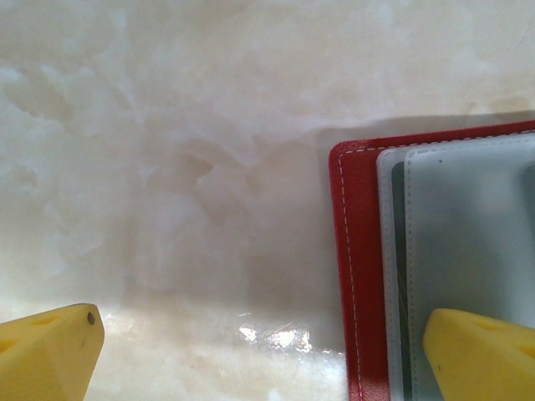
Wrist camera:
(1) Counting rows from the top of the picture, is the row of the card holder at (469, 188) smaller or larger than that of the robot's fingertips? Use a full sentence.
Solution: The row number is smaller for the card holder at (469, 188).
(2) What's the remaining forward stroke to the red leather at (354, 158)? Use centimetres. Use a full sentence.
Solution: Measured along the approach axis, the fingertips are short of the red leather at (354, 158) by 2.3 centimetres.
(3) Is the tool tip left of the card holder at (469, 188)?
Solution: Yes
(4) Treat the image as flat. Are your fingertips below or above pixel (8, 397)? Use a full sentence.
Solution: The fingertips appear above pixel (8, 397) in the image.
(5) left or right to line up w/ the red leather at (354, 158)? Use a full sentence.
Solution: Measured against the claw, the red leather at (354, 158) lies right.
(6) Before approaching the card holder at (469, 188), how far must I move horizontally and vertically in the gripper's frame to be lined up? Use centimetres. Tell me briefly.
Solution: Move 5.4 centimetres to the right and 3.8 centimetres up.
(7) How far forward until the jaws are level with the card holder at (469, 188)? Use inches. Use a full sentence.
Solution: Along where the gripper points, the separation between its tips and the card holder at (469, 188) is 0.4 inches.
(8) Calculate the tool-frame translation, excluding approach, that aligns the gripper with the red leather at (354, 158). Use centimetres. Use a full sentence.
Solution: It's 2.6 centimetres to the right and 4.2 centimetres up in the gripper's frame.
